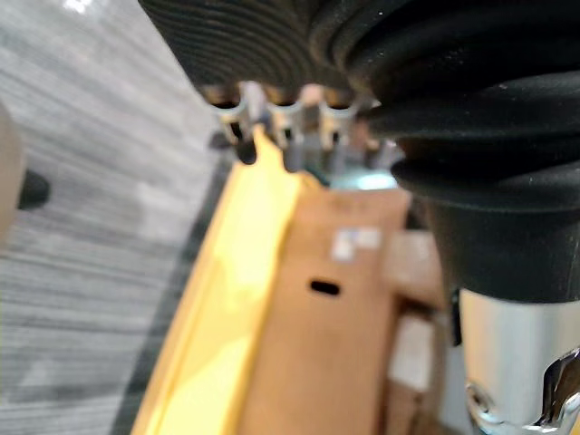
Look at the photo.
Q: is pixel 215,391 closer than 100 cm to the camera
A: yes
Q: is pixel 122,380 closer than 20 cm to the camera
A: no
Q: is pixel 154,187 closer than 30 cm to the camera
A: no
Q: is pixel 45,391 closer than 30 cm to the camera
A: no
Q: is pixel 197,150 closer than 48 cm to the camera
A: no
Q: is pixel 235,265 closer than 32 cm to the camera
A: no
